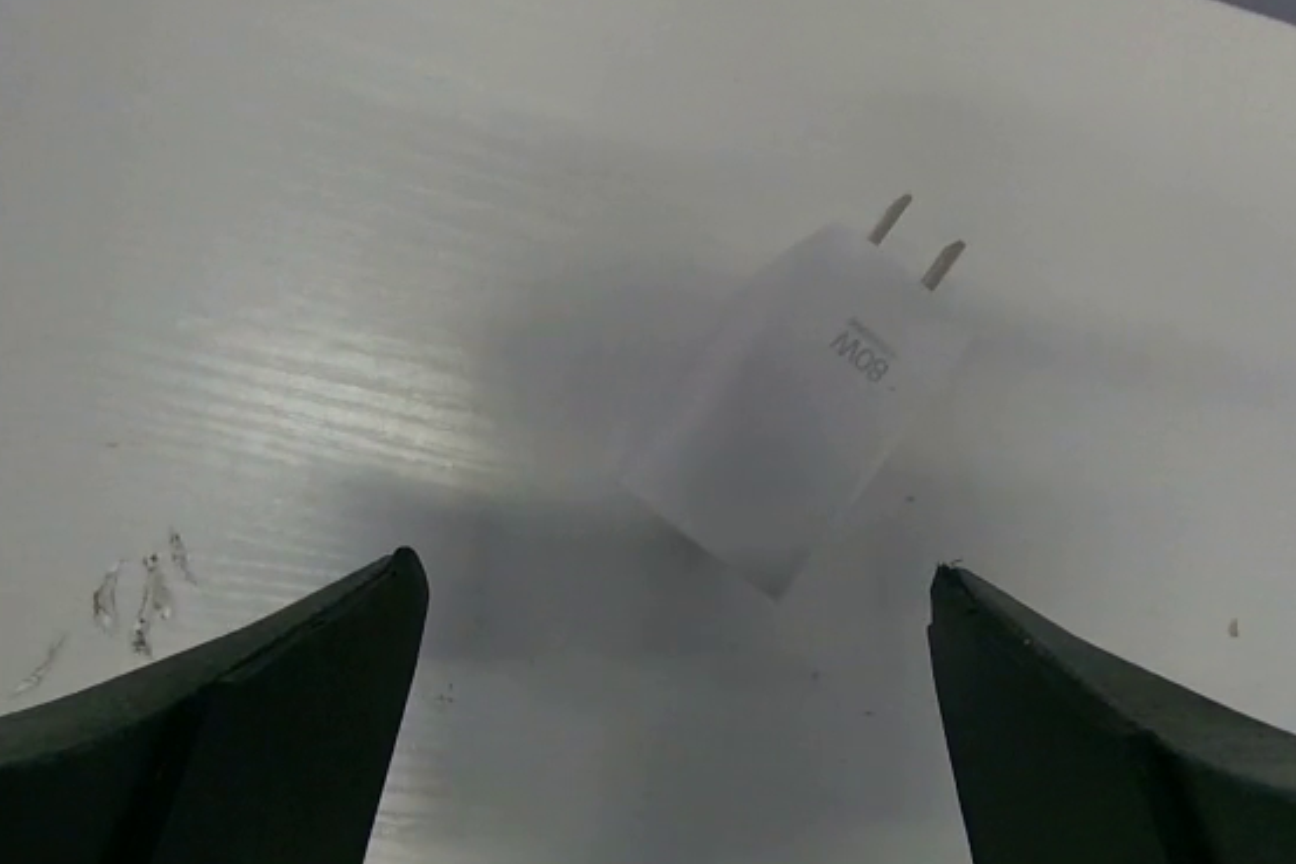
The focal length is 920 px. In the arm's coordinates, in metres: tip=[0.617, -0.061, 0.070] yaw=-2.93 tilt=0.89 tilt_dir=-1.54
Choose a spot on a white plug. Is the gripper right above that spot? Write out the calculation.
White plug: pixel (795, 403)
Going straight down, the gripper lands at: (636, 555)
Error right in the image ≈ 0.017 m
Error up in the image ≈ 0.029 m
Image right, in the arm's axes = (cos(yaw), sin(yaw)) = (cos(-2.93), sin(-2.93)) = (-0.978, -0.210)
Image up, in the arm's axes = (-sin(yaw), cos(yaw)) = (0.210, -0.978)
Move = error right * image right + error up * image up = 0.017 * (-0.978, -0.210) + 0.029 * (0.210, -0.978) = (-0.011, -0.032) m
Target = tip + move = (0.617, -0.061) + (-0.011, -0.032) = (0.606, -0.093) m
Distance to move = sqrt((-0.011)^2 + (-0.032)^2) = 0.034 m
Lined up (within 0.02 m)? 0.034 >= 0.02, so no
